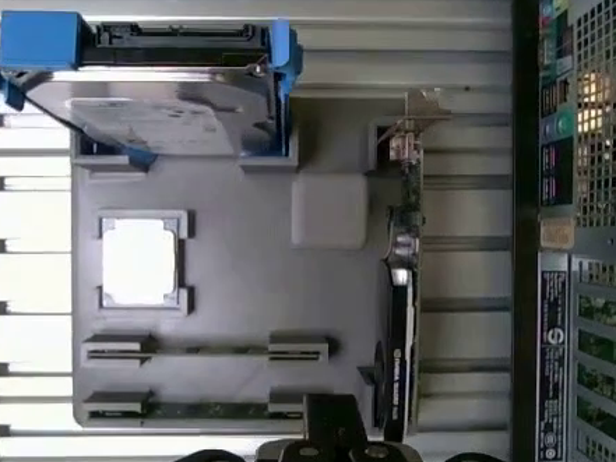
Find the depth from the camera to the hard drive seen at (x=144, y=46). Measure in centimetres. Somewhere near 19.4 cm.
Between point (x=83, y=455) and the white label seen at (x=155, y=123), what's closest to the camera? Pretty sure it's the white label seen at (x=155, y=123).
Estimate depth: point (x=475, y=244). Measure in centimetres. Its depth is about 35.9 cm.
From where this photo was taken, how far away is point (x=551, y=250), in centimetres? Approximately 33.0 cm.
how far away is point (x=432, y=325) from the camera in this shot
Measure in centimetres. It's 35.6 cm away.
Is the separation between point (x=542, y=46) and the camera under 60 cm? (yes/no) Yes.
